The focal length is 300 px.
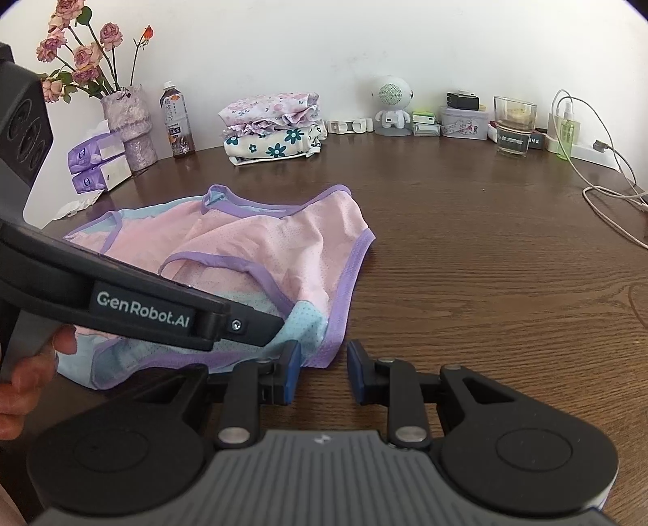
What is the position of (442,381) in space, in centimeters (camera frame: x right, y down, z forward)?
(3.7, 3.4, 8.5)

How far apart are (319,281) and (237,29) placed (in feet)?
2.270

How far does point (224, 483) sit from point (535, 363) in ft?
0.596

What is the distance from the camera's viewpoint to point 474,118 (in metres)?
0.522

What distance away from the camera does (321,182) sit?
15.44 inches

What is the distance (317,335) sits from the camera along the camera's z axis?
0.551 feet

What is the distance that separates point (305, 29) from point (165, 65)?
15.16 inches

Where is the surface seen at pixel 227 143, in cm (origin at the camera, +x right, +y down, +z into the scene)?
(-17.4, -23.4, 49.0)

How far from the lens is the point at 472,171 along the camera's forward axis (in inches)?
15.36

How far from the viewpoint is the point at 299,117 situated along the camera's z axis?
1.491 ft

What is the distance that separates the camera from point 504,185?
1.131ft

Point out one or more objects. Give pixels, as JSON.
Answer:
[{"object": "glass", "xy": [514, 126]}]

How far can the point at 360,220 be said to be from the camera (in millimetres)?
260

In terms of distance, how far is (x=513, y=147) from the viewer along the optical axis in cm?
44.3

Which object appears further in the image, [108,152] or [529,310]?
[108,152]

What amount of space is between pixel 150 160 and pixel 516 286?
86.9cm

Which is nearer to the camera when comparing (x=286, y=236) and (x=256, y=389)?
(x=256, y=389)

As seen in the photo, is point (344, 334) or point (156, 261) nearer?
point (344, 334)
